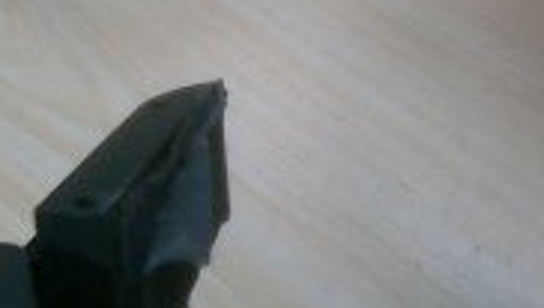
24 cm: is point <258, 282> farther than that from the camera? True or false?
false

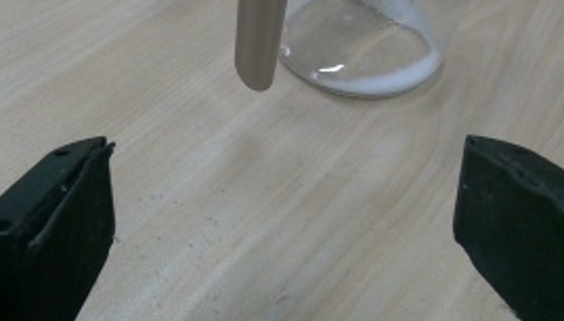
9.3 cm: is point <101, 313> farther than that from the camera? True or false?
true

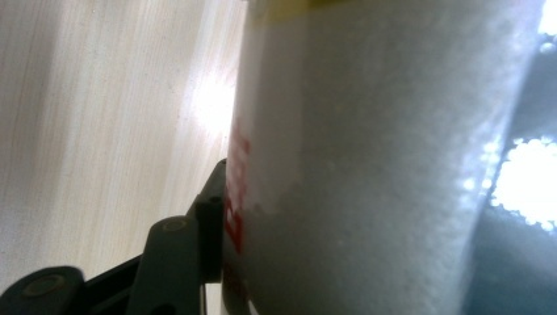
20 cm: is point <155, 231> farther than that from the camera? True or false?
false

